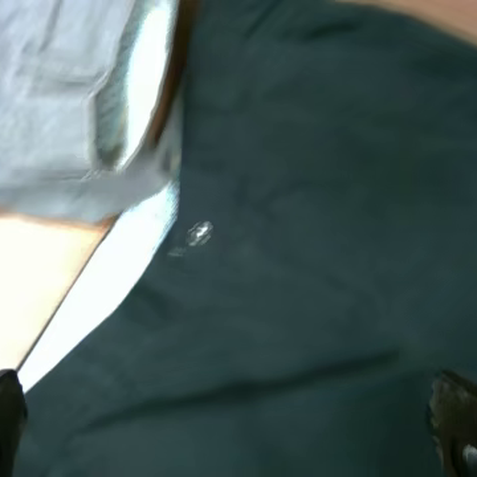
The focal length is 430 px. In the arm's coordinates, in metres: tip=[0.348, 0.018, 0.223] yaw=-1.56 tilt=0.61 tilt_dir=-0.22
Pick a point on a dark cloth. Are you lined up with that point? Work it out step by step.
Dark cloth: at (419, 180)
Going straight down, the gripper lands at: (177, 324)
Gap right in the picture ≈ 0.204 m
Gap up in the picture ≈ 0.123 m
Picture right, in the arm's axes = (cos(yaw), sin(yaw)) = (cos(-1.56), sin(-1.56)) = (0.011, -1.000)
Picture up, in the arm's axes = (-sin(yaw), cos(yaw)) = (1.000, 0.011)
Move = gap right × picture right + gap up × picture up = 0.204 × (0.011, -1.000) + 0.123 × (1.000, 0.011) = (0.125, -0.203) m
New position = tip + move = (0.348, 0.018) + (0.125, -0.203) = (0.473, -0.185) m
Distance to move = √(0.125² + (-0.203)²) = 0.238 m
Lined up (within 0.02 m)? 0.238 ≥ 0.02, so no
